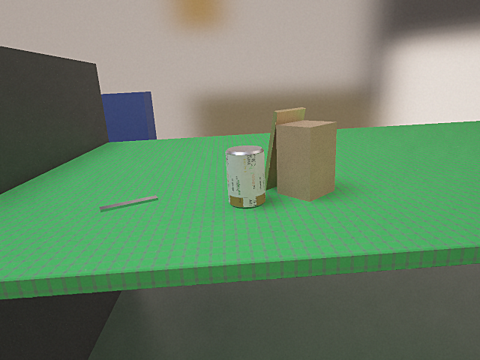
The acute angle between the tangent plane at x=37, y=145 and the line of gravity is 0°.
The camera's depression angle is 16°.
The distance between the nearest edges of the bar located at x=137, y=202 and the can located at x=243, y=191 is 15.6 centimeters.
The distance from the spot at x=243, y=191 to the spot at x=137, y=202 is 23.0 centimeters.
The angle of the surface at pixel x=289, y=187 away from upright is 0°.
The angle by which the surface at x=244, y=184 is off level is 90°.
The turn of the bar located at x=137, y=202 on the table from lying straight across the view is 30°.
